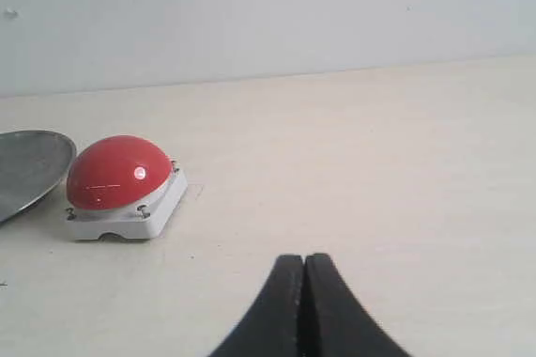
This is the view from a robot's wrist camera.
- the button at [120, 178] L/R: Left
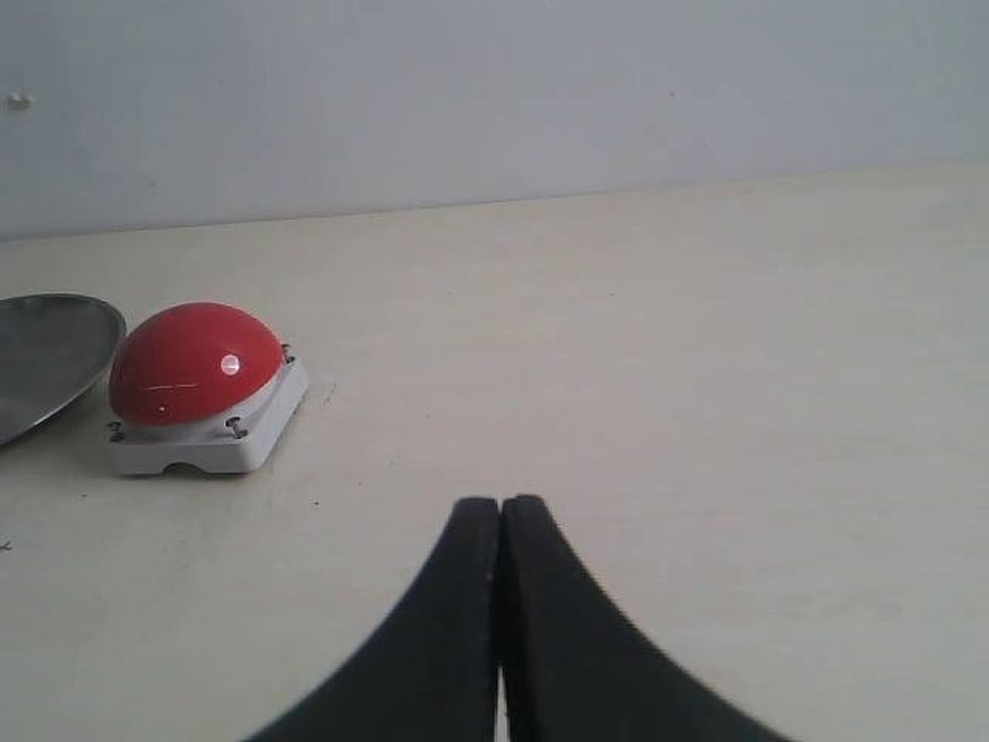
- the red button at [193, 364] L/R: Left
